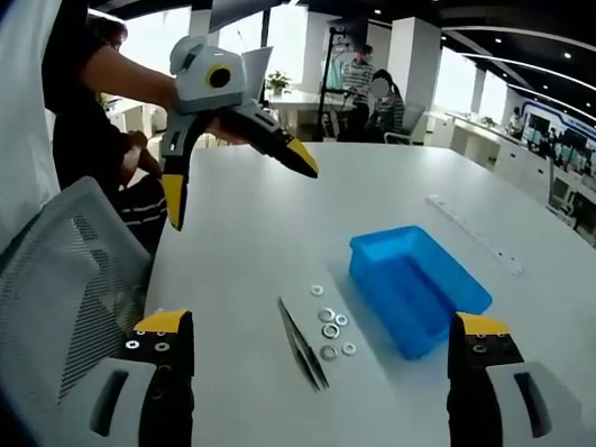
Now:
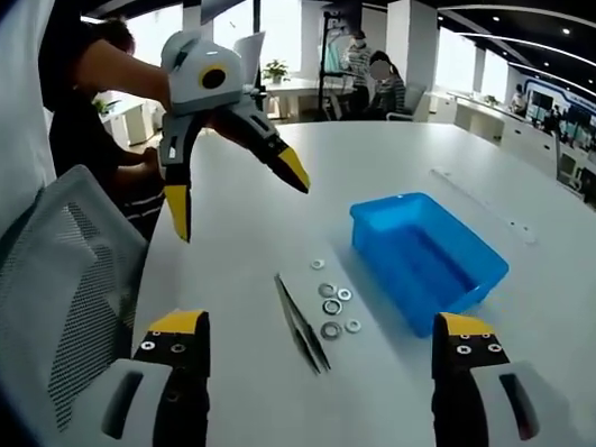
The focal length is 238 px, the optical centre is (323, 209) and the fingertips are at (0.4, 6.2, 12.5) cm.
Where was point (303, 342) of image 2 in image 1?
[304, 361]
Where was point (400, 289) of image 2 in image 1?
[393, 316]
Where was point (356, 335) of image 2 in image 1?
[351, 357]
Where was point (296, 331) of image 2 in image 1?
[298, 352]
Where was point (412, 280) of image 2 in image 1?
[404, 308]
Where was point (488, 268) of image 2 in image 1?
[474, 301]
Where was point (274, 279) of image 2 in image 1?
[276, 302]
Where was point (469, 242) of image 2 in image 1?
[458, 275]
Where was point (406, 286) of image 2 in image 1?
[399, 314]
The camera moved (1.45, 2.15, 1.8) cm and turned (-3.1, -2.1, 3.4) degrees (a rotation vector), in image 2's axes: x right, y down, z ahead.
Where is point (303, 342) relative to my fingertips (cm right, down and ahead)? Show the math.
In image 1: (304, 361)
Lens distortion: noticeable, but triangulation still works here
Corrected for the turn = (304, 361) rotated by (3.1, 2.1, -3.4) degrees = (322, 344)
Parallax in x = 322 − 303 = 19 px
Pixels from centre = 322 − 323 = -1 px
Depth = (focal length × move right − pixels from centre × move ahead) ÷ parallax = (238 × 1.45 − (-1) × 1.8) ÷ 19 = (345.1 − (-1.8)) ÷ 19 = 346.9 ÷ 19 = 18.3 cm
Right of the camera ≈ -1.7 cm
Down from the camera ≈ 11.5 cm
From the fingertips = (right, down, depth) − fingertips = (-1.7, 11.5, 18.3) − (0.4, 6.2, 12.5) = (-2.1, 5.3, 5.8) cm
Would the fingertips close on that exact spot? no
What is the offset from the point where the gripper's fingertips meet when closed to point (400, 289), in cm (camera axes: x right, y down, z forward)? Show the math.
In image 1: (393, 316)
Lens distortion: too large to triangulate
Estimated depth ≈ 21.2 cm
Right of the camera ≈ 7.4 cm
Down from the camera ≈ 7.7 cm
From the fingertips = (right, down, depth) − fingertips = (7.4, 7.7, 21.2) − (0.4, 6.2, 12.5) = (7.0, 1.5, 8.7) cm
Would the fingertips close on that exact spot? no
